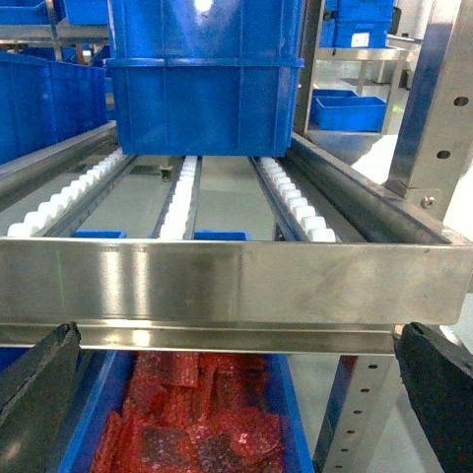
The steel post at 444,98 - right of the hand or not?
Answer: Yes.
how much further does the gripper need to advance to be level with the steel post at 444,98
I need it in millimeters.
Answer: 287
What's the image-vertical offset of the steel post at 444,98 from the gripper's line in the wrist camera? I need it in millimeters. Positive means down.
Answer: -10
